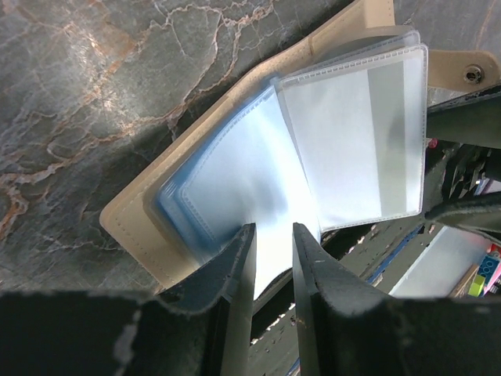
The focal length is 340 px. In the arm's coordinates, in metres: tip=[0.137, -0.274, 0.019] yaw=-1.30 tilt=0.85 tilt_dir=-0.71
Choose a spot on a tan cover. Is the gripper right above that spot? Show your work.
Tan cover: at (151, 242)
Where the gripper would land: (264, 226)
Error right in the image: about -0.049 m
Error up in the image: about 0.013 m (as if seen from straight overhead; perspective puts the point's pixel below the landing spot)
Image right, in the arm's axes = (cos(yaw), sin(yaw)) = (cos(-1.30), sin(-1.30)) = (0.267, -0.964)
Image up, in the arm's axes = (-sin(yaw), cos(yaw)) = (0.964, 0.267)
Move = error right * image right + error up * image up = -0.049 * (0.267, -0.964) + 0.013 * (0.964, 0.267) = (-0.001, 0.051) m
Goal = tip + move = (0.137, -0.274) + (-0.001, 0.051) = (0.136, -0.223) m
Length of the move = sqrt((-0.001)^2 + 0.051^2) = 0.051 m
Lined up (within 0.02 m)? 0.051 >= 0.02, so no
